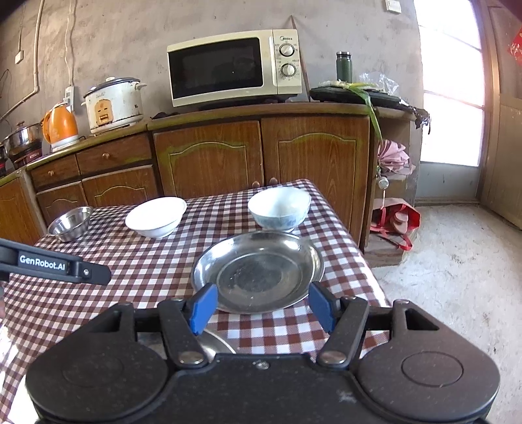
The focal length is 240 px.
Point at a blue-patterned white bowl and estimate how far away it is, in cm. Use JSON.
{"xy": [279, 207], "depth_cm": 54.9}
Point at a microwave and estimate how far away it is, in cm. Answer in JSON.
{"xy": [228, 68], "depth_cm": 70.0}
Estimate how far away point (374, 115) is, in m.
0.648
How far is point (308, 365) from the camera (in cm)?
5.3
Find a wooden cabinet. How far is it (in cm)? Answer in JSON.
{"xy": [209, 157], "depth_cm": 78.2}
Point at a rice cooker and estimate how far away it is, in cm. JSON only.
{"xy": [113, 104], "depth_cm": 77.8}
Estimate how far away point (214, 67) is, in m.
0.697
